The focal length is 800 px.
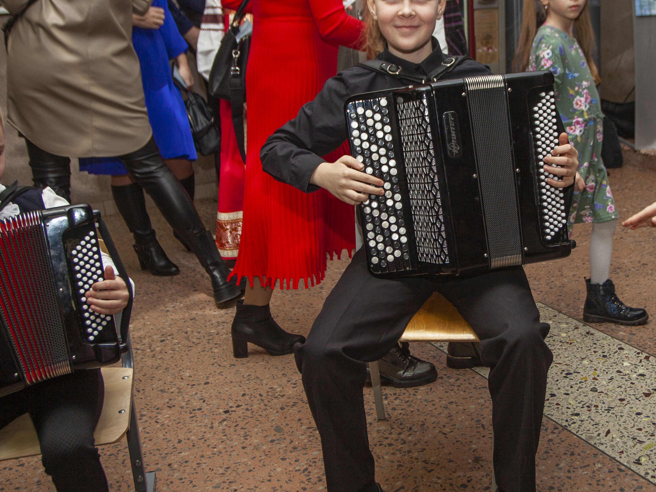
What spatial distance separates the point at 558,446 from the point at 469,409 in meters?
0.31

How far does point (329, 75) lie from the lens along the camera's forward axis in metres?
2.48

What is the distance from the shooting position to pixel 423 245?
1.69m

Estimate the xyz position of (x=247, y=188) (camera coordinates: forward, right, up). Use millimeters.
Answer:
(2450, -230, 171)

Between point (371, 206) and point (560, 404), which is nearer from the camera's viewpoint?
point (371, 206)

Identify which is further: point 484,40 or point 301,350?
point 484,40

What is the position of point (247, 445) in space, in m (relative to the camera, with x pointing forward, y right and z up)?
(2.27, -0.21, -0.55)

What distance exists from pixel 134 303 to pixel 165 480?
4.57 ft

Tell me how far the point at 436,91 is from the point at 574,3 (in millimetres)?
1134

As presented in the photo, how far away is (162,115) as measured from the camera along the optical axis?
345 centimetres

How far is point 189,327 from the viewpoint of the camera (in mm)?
3096

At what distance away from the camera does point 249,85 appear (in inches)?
96.3

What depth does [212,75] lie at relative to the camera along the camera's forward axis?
2900mm

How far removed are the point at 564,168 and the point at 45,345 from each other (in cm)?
108

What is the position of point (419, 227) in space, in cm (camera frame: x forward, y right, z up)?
(169, 20, 4)

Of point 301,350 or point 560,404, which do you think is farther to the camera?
point 560,404

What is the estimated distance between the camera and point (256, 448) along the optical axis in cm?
224

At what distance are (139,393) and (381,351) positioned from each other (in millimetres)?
1140

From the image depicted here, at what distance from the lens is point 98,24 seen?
2.96m

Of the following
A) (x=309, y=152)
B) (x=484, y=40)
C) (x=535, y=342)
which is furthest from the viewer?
(x=484, y=40)

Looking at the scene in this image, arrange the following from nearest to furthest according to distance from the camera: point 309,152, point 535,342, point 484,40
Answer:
point 535,342 < point 309,152 < point 484,40

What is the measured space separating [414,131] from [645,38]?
11.0ft

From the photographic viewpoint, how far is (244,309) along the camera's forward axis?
9.03 feet
